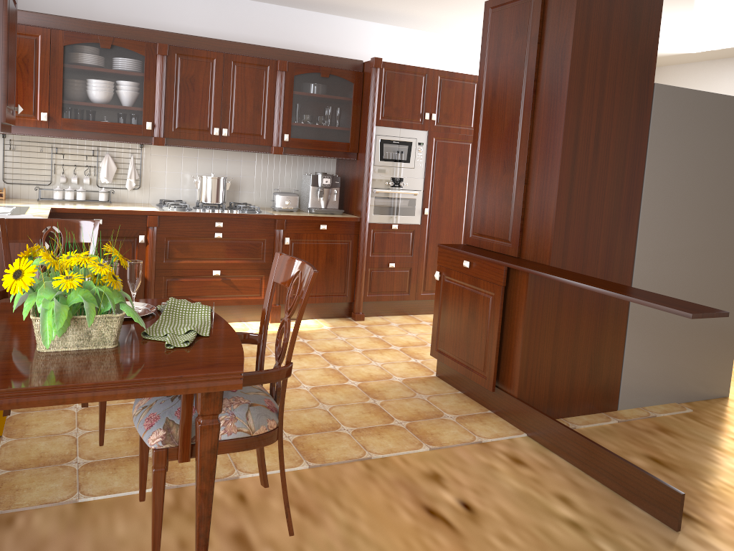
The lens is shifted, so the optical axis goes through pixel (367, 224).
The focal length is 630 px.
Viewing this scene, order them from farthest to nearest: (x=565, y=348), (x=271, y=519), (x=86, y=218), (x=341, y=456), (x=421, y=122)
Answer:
(x=421, y=122) → (x=86, y=218) → (x=565, y=348) → (x=341, y=456) → (x=271, y=519)

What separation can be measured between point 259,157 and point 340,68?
0.98 meters

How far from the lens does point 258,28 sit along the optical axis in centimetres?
505

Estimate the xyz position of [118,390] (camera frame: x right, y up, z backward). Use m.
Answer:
(-0.51, -0.34, -1.30)

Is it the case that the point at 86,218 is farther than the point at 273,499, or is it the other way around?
the point at 86,218

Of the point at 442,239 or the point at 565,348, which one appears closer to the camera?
the point at 565,348

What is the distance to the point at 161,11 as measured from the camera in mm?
4729

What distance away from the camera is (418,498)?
2.39m

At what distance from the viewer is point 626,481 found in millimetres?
2492

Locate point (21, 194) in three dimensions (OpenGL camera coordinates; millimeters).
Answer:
(-2442, 212, -4483)

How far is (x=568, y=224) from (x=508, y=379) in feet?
2.72

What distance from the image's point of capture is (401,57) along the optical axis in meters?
5.60

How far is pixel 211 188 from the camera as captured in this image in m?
4.65

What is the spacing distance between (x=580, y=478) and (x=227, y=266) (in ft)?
9.22

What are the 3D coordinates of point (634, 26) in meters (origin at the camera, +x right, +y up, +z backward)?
(1.33, 0.99, -3.16)

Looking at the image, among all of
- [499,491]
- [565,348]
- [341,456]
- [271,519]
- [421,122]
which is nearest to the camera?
[271,519]

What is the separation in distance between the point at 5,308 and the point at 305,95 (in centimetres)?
330

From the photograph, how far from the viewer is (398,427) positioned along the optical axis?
9.84 feet

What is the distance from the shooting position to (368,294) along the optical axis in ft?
16.7

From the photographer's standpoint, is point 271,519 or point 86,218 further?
point 86,218

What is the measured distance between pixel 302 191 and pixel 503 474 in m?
3.06

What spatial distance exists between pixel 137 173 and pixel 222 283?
42.1 inches

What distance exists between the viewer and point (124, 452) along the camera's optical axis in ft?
8.42
